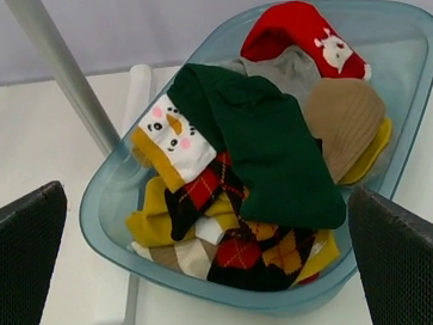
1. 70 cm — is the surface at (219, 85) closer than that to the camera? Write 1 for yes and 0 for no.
1
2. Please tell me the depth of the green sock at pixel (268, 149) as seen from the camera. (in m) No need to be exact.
0.34 m
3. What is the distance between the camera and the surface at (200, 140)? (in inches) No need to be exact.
15 in
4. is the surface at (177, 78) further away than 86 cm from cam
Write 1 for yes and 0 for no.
0
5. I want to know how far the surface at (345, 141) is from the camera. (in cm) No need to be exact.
40 cm
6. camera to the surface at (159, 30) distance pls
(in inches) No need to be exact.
24 in
